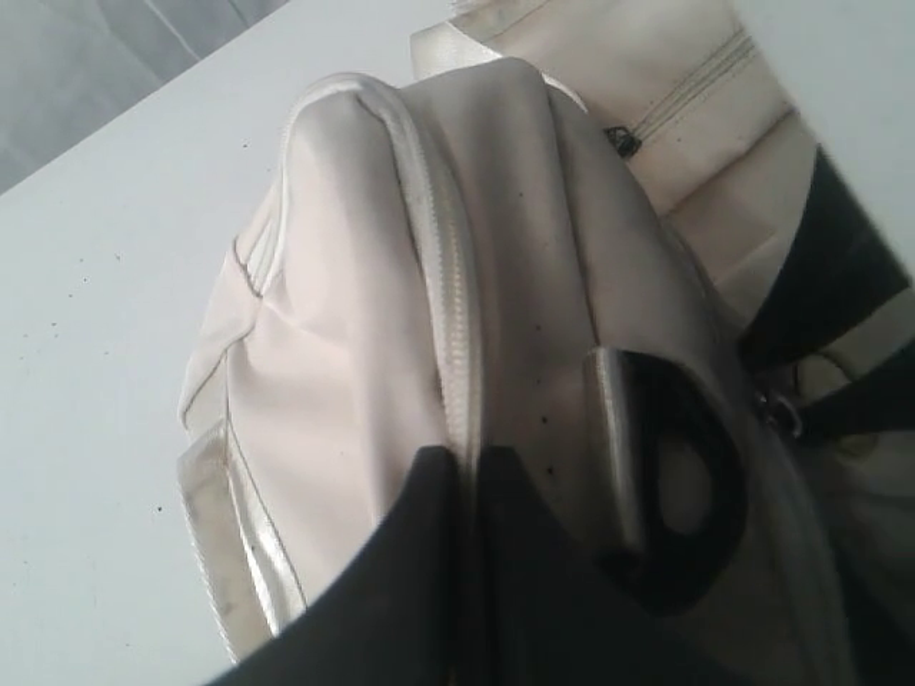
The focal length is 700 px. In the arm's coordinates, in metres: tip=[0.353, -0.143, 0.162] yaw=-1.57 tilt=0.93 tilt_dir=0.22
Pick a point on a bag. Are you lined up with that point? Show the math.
Bag: pixel (455, 275)
Spot straight below the gripper: (581, 619)
Offset right in the picture ≈ 0.002 m
Offset up in the picture ≈ 0.038 m
Picture right, in the arm's axes = (cos(yaw), sin(yaw)) = (cos(-1.57), sin(-1.57)) = (0.001, -1.000)
Picture up, in the arm's axes = (-sin(yaw), cos(yaw)) = (1.000, 0.001)
Move = offset right × picture right + offset up × picture up = 0.002 × (0.001, -1.000) + 0.038 × (1.000, 0.001) = (0.038, -0.002) m
Goal = tip + move = (0.353, -0.143) + (0.038, -0.002) = (0.391, -0.145) m
Distance to move = √(0.038² + (-0.002)²) = 0.038 m
Lined up (within 0.02 m)? 0.038 ≥ 0.02, so no
